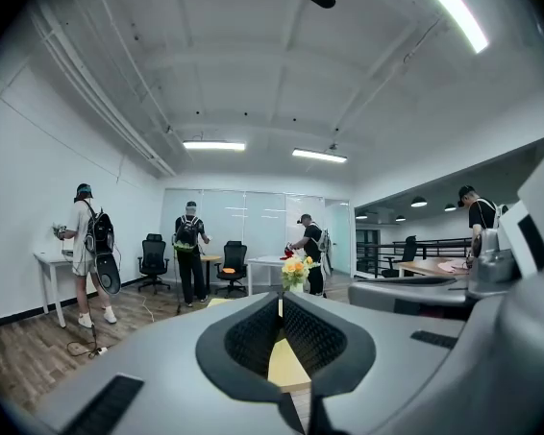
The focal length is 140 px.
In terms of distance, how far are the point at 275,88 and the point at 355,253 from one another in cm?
479.9

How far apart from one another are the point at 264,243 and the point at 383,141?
4.367 meters

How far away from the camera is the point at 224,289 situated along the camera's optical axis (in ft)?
9.628

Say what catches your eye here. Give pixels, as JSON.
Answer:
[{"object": "yellow table", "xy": [288, 363]}]

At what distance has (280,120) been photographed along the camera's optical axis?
3147 millimetres

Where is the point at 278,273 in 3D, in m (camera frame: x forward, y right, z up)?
(3.595, 0.153, -1.443)

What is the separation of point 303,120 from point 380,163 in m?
2.472

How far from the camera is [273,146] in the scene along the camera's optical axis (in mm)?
3922

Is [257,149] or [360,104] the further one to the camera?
[257,149]

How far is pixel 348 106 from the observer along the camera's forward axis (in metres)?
2.459

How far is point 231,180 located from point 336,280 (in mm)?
4050

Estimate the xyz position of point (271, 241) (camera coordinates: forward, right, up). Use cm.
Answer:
(377.8, -1.6, -63.2)

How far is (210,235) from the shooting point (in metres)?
3.548

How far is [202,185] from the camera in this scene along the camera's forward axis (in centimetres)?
376.3

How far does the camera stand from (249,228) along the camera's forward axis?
375.1cm

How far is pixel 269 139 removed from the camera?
3.671 meters
